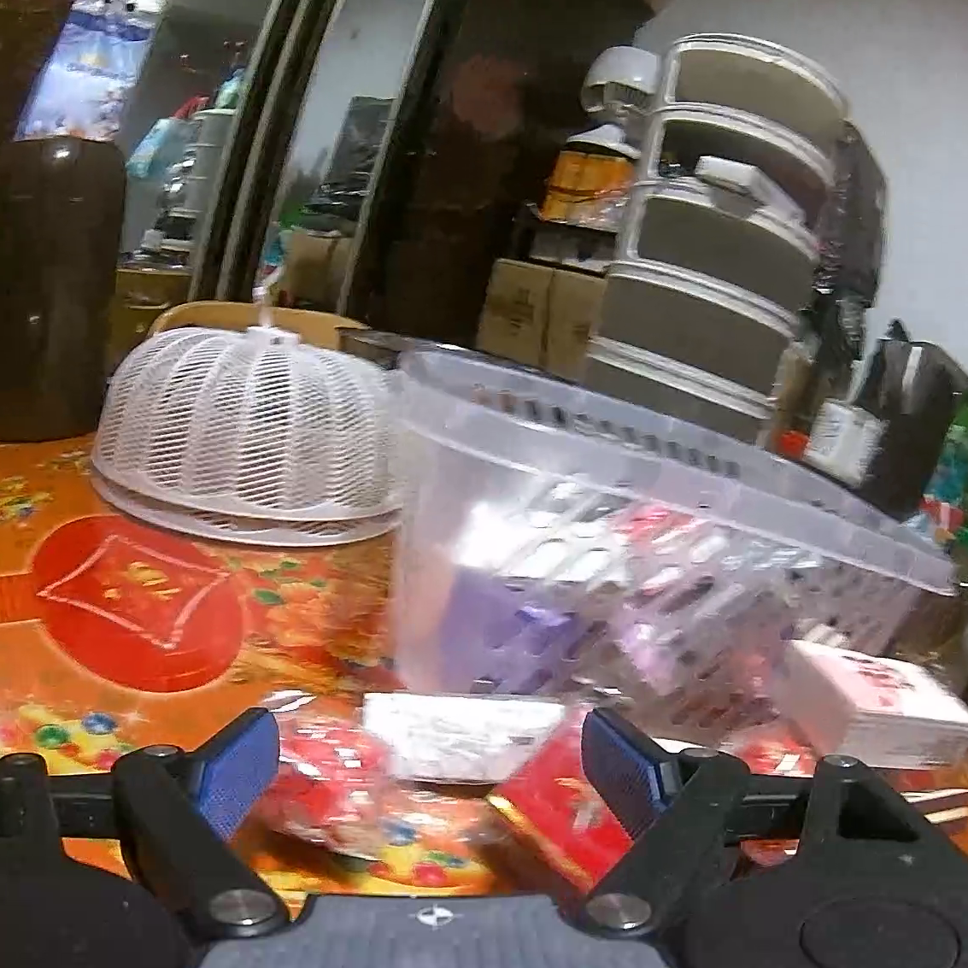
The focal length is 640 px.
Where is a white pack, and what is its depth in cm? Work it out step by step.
Location: (455, 729)
Edge pixels: (461, 782), (464, 695)
Apparent size = √((464 − 461)² + (782 − 695)²) = 87 px
Physical size ≈ 3.2 cm
Depth = focal length × physical size / apparent size = 640 × 3.2 / 87 = 23.5 cm
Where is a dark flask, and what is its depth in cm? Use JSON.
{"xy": [37, 284], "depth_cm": 38.2}
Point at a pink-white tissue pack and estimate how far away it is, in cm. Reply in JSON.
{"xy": [874, 703], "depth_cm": 16.0}
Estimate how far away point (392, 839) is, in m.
0.20
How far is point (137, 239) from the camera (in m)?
1.72
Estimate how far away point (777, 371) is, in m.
0.61
